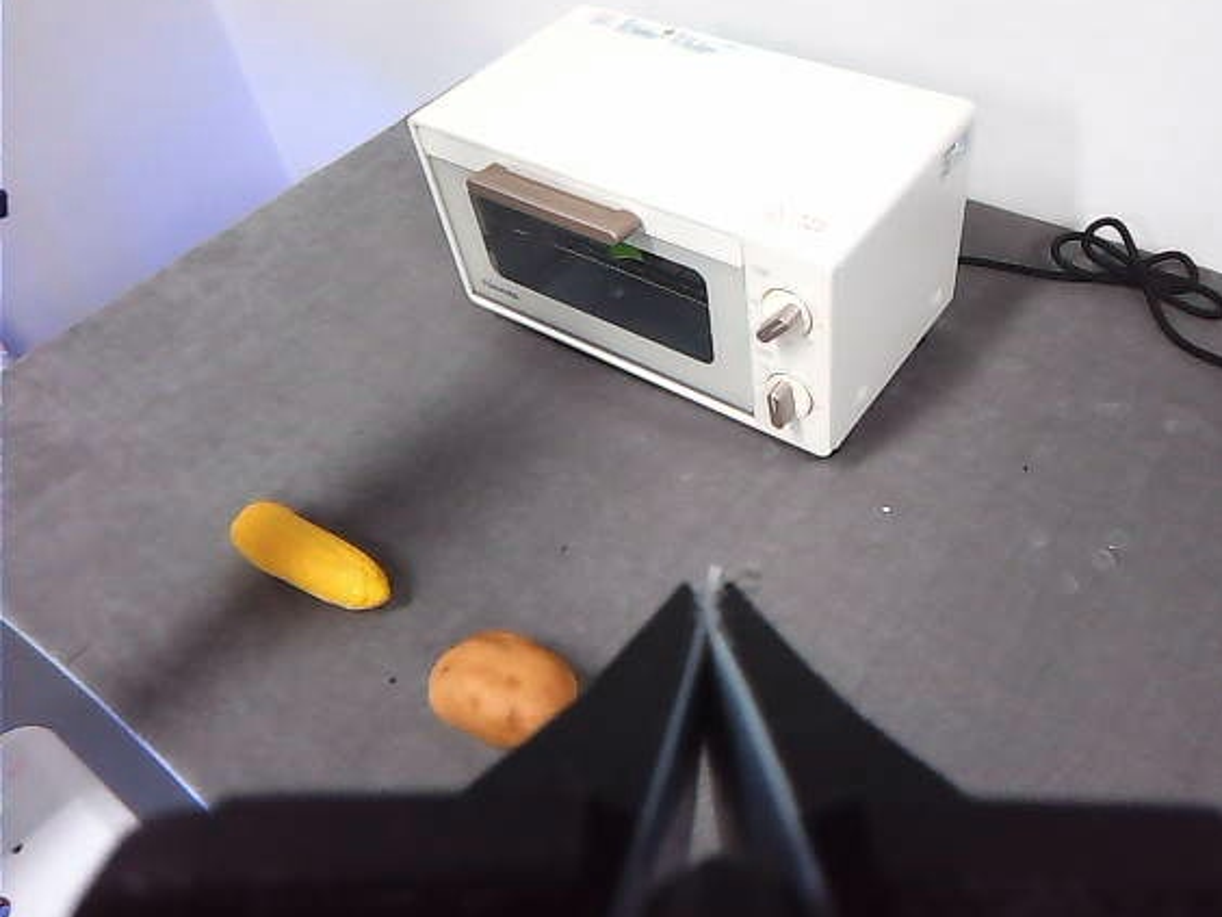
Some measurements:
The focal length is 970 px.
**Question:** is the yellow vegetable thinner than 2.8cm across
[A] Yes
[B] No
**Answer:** [B]

